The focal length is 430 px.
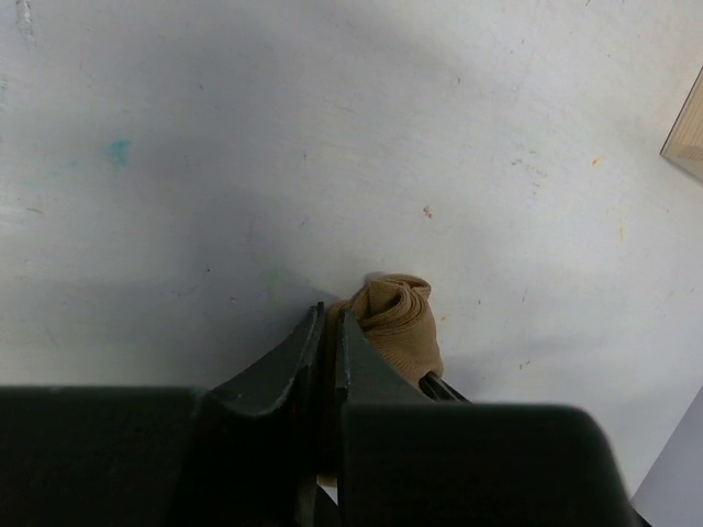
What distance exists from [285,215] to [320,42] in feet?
0.160

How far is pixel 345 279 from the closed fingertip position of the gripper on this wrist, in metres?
0.014

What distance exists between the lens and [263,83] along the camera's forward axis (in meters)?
0.111

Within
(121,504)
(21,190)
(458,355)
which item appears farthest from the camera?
(458,355)

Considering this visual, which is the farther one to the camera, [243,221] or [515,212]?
[515,212]

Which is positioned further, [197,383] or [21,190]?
[197,383]

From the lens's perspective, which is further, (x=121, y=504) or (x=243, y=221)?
(x=243, y=221)

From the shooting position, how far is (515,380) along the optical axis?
0.849ft

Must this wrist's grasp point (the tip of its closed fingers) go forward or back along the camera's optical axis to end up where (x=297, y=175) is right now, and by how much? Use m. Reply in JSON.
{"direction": "back", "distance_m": 0.023}

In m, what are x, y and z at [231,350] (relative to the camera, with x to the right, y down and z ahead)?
(-0.038, 0.027, 0.139)

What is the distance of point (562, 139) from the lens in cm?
18.8

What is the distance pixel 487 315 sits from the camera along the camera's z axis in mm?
212

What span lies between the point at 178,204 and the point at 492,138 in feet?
0.385

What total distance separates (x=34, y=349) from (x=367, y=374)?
0.085 m

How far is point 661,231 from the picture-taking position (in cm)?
28.7

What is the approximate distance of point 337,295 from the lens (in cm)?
15.5

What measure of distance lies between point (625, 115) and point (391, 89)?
144mm

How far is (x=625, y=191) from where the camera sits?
23.8 cm

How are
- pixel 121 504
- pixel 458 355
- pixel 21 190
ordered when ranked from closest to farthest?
pixel 121 504 < pixel 21 190 < pixel 458 355

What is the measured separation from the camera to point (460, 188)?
166mm

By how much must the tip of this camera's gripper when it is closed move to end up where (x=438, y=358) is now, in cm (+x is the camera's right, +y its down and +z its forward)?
(4.0, 1.8, 1.7)

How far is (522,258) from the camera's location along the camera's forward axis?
0.684ft

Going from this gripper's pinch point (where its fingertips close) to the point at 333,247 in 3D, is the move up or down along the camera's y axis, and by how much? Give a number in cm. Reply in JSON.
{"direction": "up", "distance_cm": 2.4}

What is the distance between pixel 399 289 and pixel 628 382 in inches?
13.32

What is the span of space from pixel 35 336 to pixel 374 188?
104 millimetres

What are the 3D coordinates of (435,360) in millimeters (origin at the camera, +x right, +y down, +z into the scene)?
(33, 36, 164)

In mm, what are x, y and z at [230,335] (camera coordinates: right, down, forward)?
(-38, 22, 137)
